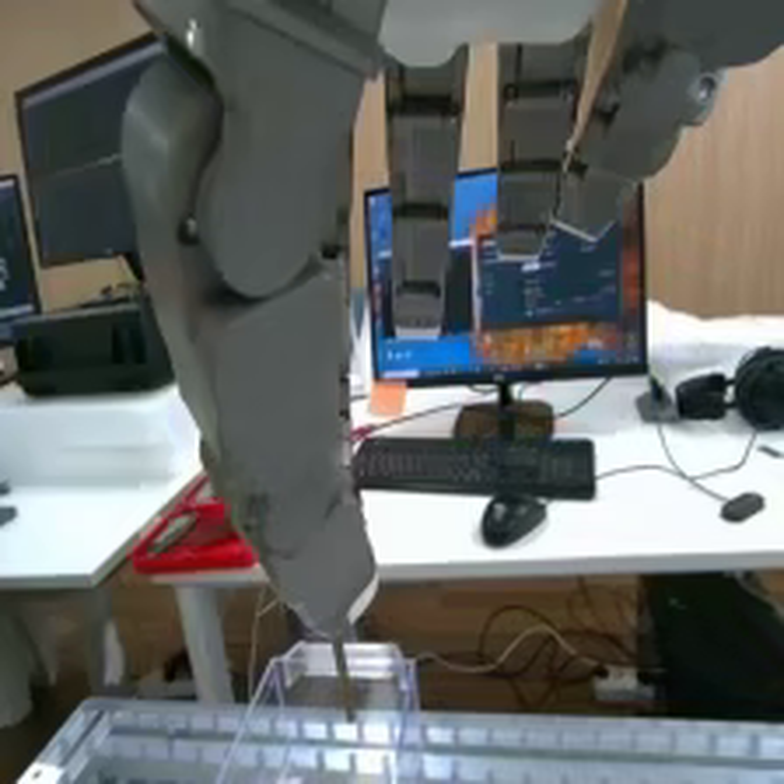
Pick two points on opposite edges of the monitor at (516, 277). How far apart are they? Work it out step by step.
True span ≈ 54.0 cm
Endpoints: (367, 282), (643, 273)
Span in pixels = √((643 − 367)² + (282 − 273)²) = 276 px
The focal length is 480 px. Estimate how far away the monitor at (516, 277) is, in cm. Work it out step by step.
Distance from the camera = focal length × true span ÷ span in pixels = 480 × 54.0 ÷ 276 = 93.9 cm
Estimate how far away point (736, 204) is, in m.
2.06
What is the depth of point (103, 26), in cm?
268.0
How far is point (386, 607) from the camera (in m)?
1.85
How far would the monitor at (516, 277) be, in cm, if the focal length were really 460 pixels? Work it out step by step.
Distance from the camera = focal length × true span ÷ span in pixels = 460 × 54.0 ÷ 276 = 90.0 cm
